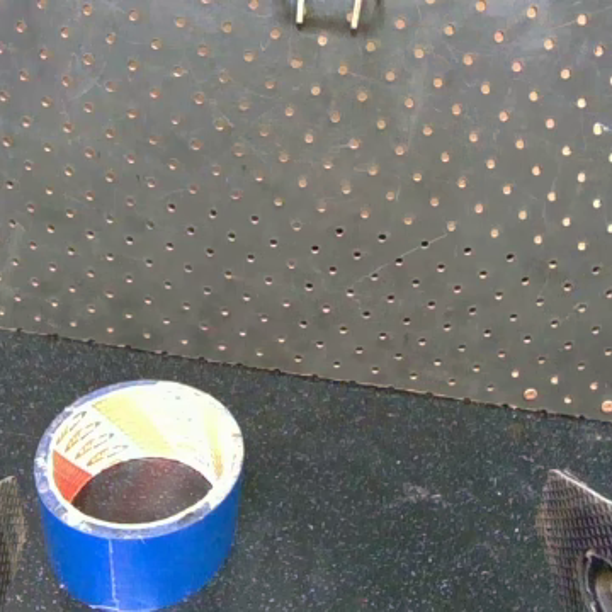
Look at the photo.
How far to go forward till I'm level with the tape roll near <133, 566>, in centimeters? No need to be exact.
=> 7 cm
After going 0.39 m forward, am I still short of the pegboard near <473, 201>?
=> Nope
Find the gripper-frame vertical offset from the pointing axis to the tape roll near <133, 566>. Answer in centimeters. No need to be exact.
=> Down by 11 cm
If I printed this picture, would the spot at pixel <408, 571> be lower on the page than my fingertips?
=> Yep
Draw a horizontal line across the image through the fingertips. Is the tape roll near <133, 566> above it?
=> Nope
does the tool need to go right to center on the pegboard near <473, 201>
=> Yep
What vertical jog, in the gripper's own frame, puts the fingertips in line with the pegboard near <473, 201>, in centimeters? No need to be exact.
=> Down by 2 cm
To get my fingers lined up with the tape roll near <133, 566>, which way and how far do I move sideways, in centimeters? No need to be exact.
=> Left by 6 cm
